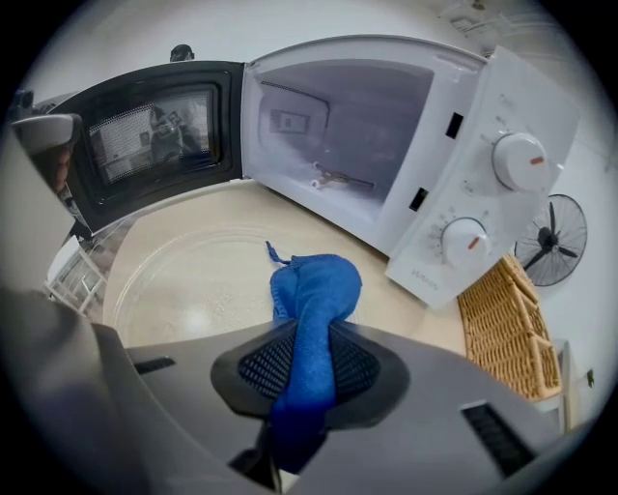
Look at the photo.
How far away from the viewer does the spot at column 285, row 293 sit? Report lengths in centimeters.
It's 12.2cm away.
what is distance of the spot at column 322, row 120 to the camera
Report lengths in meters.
Estimated at 0.344m.
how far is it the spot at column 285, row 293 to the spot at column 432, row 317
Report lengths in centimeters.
The distance is about 18.2cm.
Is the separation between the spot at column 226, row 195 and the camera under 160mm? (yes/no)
No.
